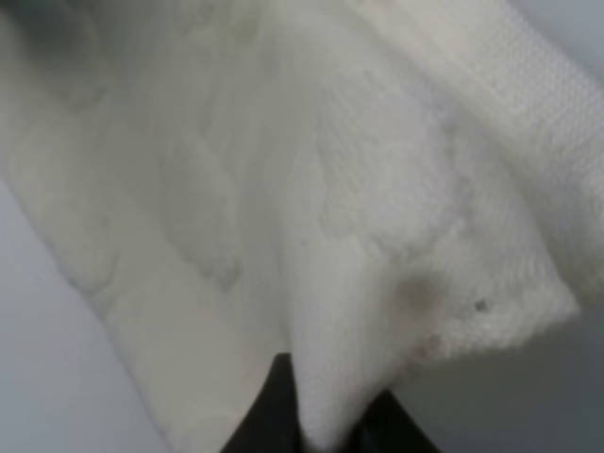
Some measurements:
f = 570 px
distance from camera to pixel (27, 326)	236 millimetres
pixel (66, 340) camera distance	228 millimetres
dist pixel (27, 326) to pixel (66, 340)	21 millimetres
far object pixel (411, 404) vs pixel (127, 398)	pixel (127, 398)
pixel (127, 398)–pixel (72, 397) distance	28 millimetres
